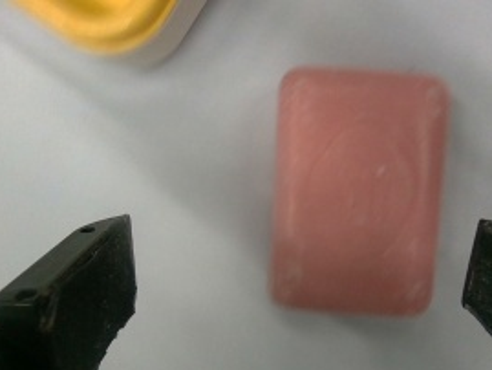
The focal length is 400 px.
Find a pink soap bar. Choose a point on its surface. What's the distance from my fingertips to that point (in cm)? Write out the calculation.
Where the fingertips would meet: pixel (290, 242), depth: about 11.2 cm
Pink soap bar: pixel (361, 193), depth: about 12.3 cm
Forward = object depth - fingertip depth = 12.3 - 11.2 = 1.1 cm
Right of the fingertips: about 2.3 cm
Down from the fingertips: about -1.5 cm
Straight-line distance = sqrt(forward^2 + right^2 + down^2) = sqrt(1.1^2 + 2.3^2 + (-1.5)^2) = 3.0 cm
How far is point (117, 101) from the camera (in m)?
0.154
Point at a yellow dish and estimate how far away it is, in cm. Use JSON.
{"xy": [103, 24], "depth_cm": 11.5}
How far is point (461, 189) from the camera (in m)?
0.149
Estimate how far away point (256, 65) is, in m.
0.149
